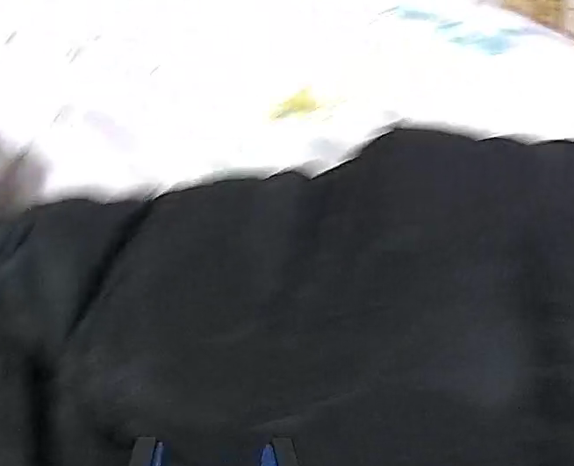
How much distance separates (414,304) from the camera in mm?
177

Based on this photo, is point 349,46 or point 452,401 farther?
point 349,46

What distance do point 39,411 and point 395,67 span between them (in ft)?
0.846

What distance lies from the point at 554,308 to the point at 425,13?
0.847 ft

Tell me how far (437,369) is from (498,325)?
0.085 ft

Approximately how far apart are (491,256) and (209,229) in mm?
121

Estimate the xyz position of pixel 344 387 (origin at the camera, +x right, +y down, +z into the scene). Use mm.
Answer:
(19, 48, 164)

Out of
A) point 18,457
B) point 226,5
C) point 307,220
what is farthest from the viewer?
point 226,5

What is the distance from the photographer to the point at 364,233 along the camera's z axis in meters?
0.205

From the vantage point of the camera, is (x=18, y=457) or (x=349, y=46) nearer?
(x=18, y=457)

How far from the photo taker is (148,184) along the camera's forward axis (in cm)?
32.4

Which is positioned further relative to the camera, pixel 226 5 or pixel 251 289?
pixel 226 5

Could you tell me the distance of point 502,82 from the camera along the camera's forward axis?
0.270 meters

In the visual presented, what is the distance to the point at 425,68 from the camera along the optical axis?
0.962 ft

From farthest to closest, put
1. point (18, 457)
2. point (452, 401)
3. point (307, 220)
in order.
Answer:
point (307, 220) > point (18, 457) > point (452, 401)

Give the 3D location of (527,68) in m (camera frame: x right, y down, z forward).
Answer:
(0.138, -0.097, 0.278)

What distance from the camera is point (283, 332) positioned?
19.1 centimetres

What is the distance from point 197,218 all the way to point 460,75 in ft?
0.536

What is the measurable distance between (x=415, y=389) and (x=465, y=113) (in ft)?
0.522

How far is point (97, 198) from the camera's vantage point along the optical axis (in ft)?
0.918

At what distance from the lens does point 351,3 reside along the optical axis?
38.4cm

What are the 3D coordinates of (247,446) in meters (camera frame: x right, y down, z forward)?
(-0.012, 0.067, 0.161)

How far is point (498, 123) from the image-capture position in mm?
255
